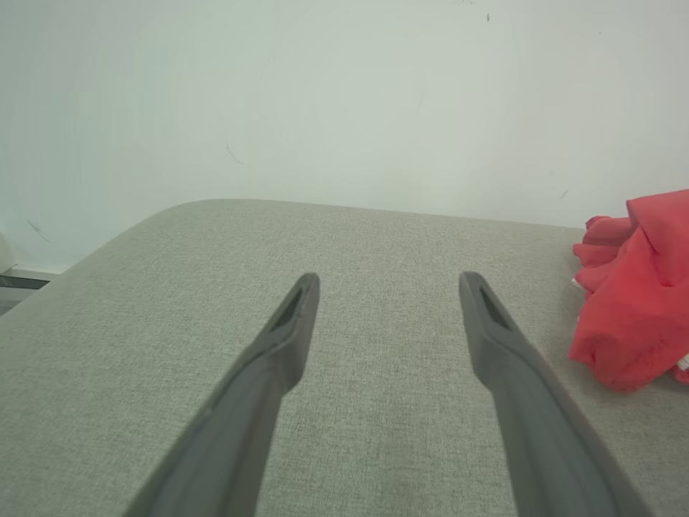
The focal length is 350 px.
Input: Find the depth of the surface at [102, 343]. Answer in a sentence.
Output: From the lens, the surface at [102, 343] is about 25.7 centimeters away.
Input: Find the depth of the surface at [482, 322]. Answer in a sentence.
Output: From the lens, the surface at [482, 322] is about 8.3 centimeters away.
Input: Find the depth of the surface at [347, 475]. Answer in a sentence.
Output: From the lens, the surface at [347, 475] is about 17.3 centimeters away.
